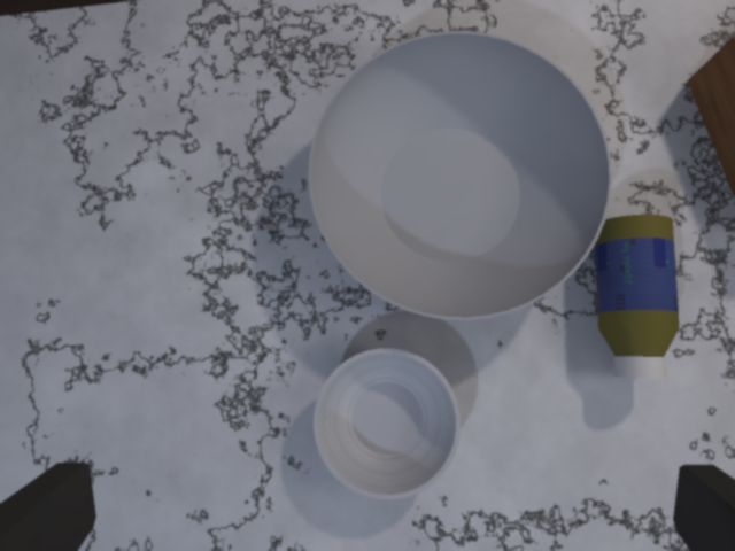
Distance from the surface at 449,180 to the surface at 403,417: 17 cm
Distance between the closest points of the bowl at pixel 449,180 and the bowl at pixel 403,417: 3 cm
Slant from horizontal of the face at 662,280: 17°
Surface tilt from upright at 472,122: 60°
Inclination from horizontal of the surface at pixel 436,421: 48°
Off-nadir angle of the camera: 9°
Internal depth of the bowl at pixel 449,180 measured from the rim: 5 cm
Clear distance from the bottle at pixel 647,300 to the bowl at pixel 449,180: 1 cm
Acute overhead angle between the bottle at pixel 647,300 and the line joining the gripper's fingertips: 88°
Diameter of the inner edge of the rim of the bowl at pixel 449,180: 19 cm
